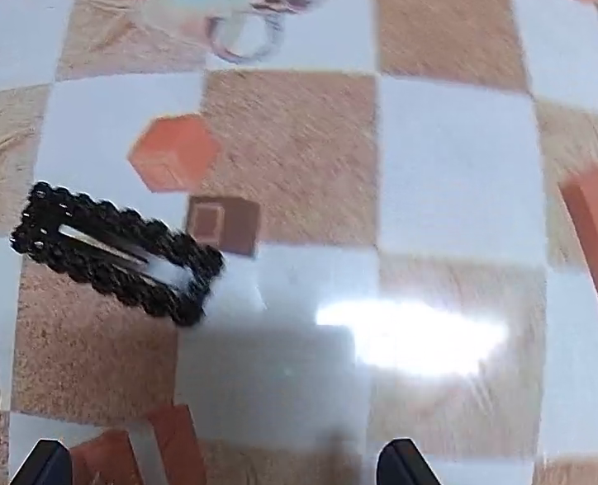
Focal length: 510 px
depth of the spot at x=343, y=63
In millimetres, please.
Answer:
approx. 181mm
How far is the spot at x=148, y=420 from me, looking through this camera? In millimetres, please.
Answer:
approx. 155mm
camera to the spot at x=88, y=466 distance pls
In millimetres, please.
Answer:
approx. 151mm
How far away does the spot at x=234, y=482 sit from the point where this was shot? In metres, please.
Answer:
approx. 0.150m
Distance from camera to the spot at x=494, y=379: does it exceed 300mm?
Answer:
no
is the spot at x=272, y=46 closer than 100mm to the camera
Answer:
no
